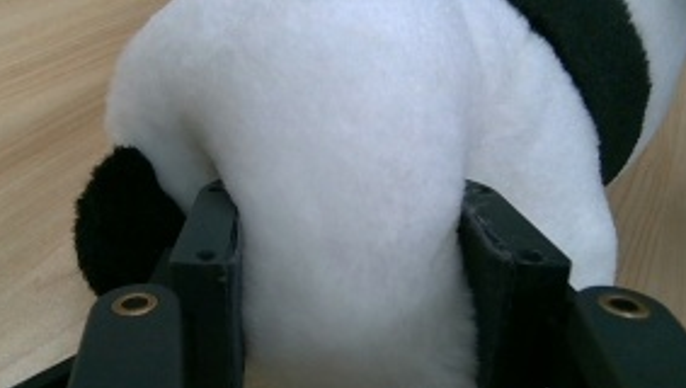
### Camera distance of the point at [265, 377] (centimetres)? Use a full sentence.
From where the picture was taken, the point at [265, 377] is about 8.6 centimetres away.

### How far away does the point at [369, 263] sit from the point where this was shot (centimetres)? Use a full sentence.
The distance between the lens and the point at [369, 263] is 8.1 centimetres.

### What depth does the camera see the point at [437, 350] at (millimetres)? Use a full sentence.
Along the camera's viewing axis, the point at [437, 350] is 85 millimetres out.

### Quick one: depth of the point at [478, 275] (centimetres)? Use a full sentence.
The camera sees the point at [478, 275] at a depth of 8.5 centimetres.

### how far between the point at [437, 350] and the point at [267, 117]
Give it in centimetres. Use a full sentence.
A straight line from the point at [437, 350] to the point at [267, 117] would be 4.6 centimetres long.

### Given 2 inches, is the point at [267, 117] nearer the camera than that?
Nope

